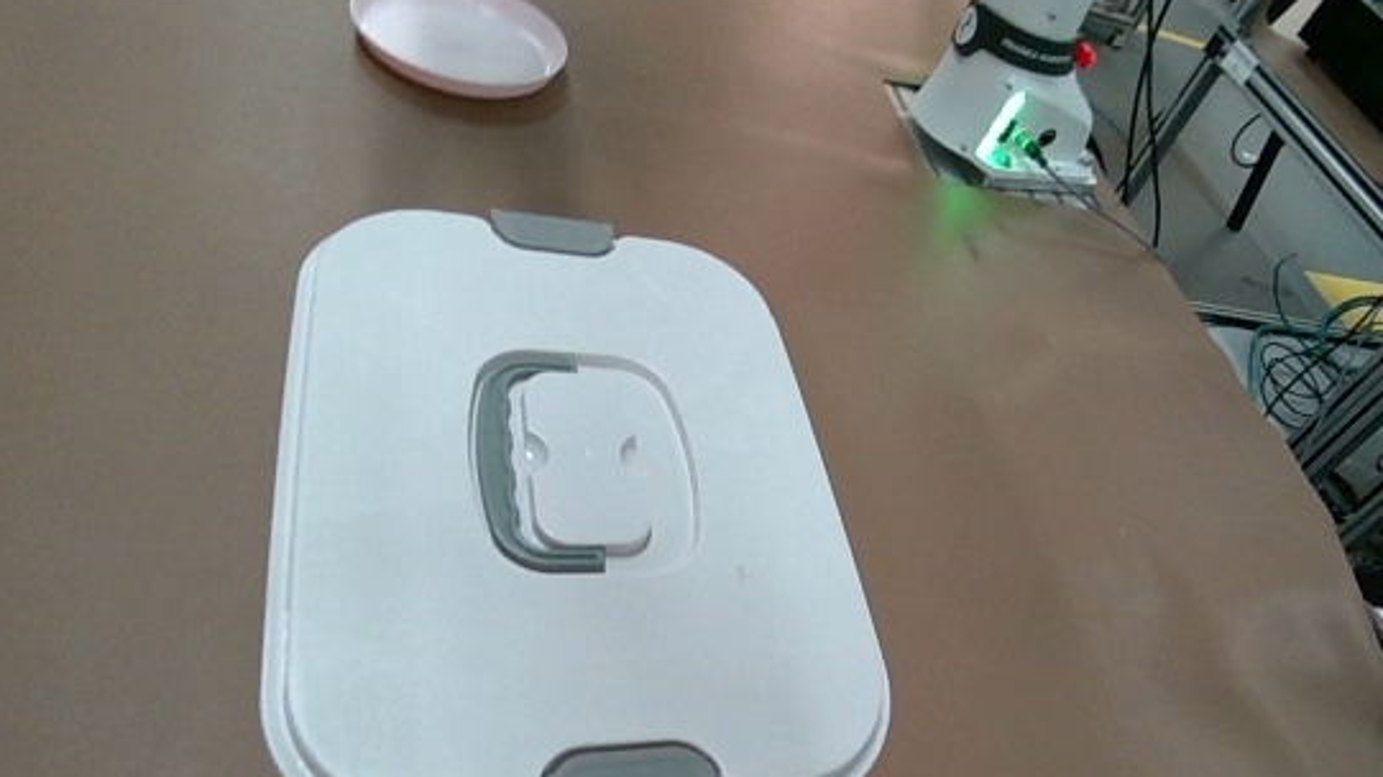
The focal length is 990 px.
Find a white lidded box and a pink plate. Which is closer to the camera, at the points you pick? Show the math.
White lidded box: at (563, 550), depth ≈ 41.8 cm
Pink plate: at (456, 31), depth ≈ 90.1 cm
Compare the depths: 41.8 < 90.1
Closer: white lidded box
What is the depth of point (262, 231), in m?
0.67
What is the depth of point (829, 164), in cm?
99.6
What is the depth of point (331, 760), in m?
0.32
